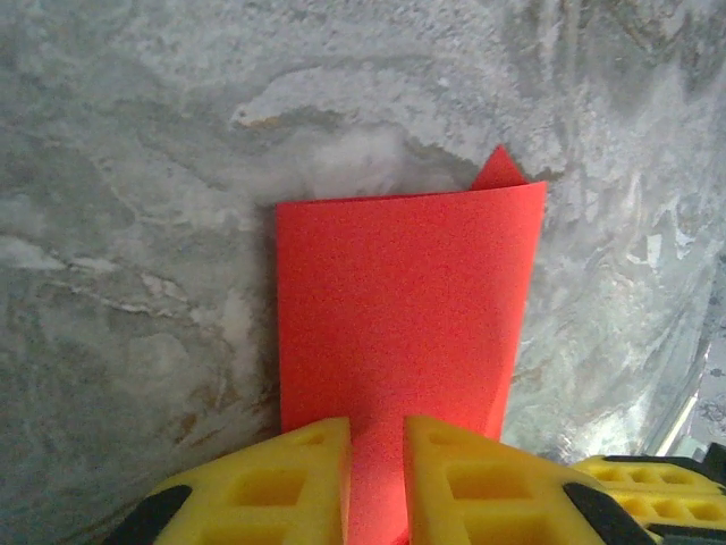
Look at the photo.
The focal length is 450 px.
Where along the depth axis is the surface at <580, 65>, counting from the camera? around 14.1cm
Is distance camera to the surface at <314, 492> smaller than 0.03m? no
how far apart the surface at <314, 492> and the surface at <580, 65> around 14.7cm
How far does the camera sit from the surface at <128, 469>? around 7.0cm
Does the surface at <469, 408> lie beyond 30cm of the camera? no
